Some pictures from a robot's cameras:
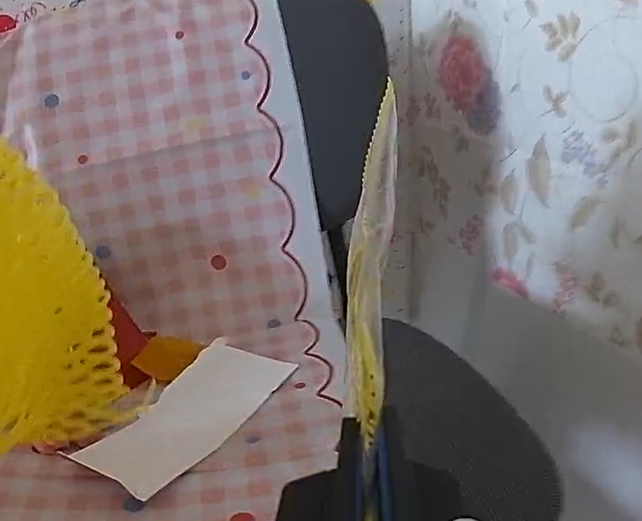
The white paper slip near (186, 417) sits 39.5 cm from the camera.
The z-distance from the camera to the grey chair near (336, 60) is 52.2 cm.
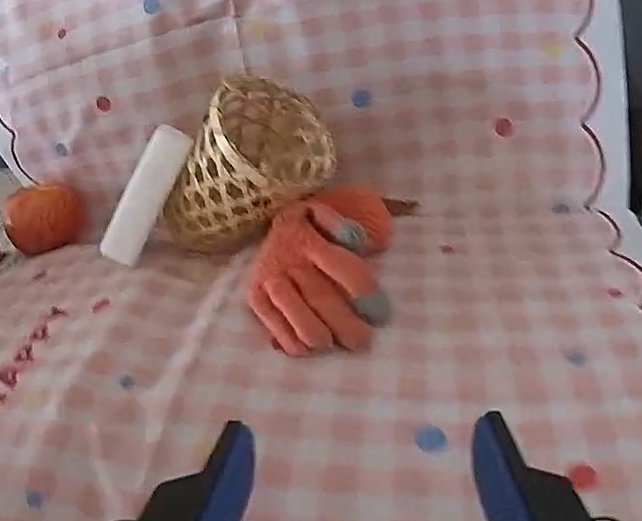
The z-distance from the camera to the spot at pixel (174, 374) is 29.1 cm.
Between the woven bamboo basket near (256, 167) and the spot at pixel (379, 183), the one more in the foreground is the woven bamboo basket near (256, 167).
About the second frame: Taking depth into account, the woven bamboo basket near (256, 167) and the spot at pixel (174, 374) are 13.6 cm apart.
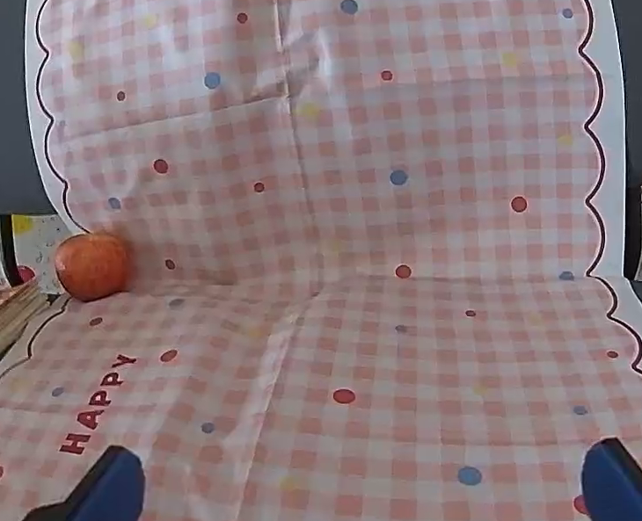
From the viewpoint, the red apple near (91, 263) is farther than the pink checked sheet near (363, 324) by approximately 7.7 cm.
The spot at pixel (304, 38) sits 44.5 cm from the camera.
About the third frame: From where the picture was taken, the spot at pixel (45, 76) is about 49.4 cm away.
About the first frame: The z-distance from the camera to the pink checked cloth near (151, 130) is 50.0 cm.
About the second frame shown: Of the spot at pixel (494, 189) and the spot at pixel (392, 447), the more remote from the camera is the spot at pixel (494, 189).
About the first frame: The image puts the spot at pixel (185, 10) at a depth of 50.5 cm.
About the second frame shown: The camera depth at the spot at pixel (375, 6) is 38.5 cm.
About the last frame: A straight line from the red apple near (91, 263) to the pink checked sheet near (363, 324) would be 28.2 cm long.
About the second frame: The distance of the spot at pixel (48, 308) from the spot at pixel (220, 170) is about 17.8 cm.
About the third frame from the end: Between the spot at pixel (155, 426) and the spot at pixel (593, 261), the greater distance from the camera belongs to the spot at pixel (593, 261).
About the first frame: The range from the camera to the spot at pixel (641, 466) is 49.3 cm.
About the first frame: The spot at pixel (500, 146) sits 65.7 cm from the camera.
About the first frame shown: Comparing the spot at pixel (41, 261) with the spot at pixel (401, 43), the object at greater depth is the spot at pixel (401, 43).
